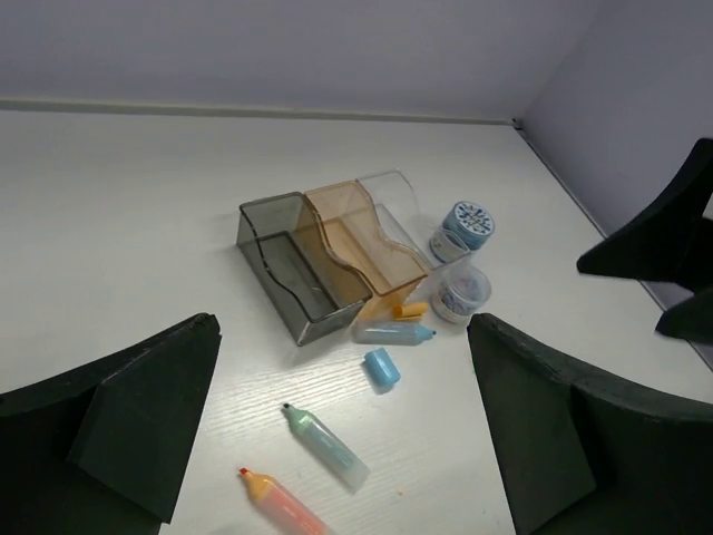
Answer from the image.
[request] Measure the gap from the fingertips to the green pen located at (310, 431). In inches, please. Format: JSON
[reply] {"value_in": 11.6}
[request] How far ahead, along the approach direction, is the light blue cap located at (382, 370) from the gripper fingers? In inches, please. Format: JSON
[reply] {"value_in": 5.1}
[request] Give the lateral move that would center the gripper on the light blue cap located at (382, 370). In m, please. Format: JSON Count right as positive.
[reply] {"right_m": 0.031}
